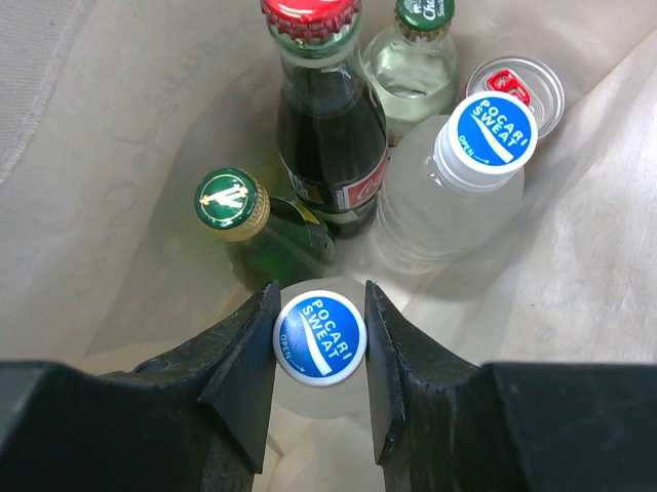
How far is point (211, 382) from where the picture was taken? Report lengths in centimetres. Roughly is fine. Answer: ~7 cm
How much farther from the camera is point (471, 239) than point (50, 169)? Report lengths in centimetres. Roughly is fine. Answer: ~5 cm
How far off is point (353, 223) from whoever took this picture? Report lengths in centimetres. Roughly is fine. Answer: ~28 cm
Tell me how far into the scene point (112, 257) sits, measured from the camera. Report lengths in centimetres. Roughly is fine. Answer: ~17 cm
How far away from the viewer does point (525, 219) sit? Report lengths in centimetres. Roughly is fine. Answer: ~20 cm
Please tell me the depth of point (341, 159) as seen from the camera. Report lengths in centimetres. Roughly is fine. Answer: ~18 cm
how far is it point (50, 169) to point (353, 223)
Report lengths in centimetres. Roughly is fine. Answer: ~19 cm
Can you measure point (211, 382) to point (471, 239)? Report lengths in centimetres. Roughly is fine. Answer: ~14 cm
